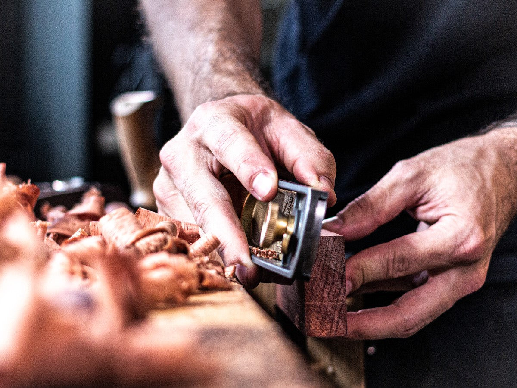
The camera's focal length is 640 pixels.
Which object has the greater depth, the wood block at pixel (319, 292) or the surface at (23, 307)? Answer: The wood block at pixel (319, 292)
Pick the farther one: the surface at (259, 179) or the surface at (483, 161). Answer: The surface at (483, 161)
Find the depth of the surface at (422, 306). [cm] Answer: 45.3 centimeters
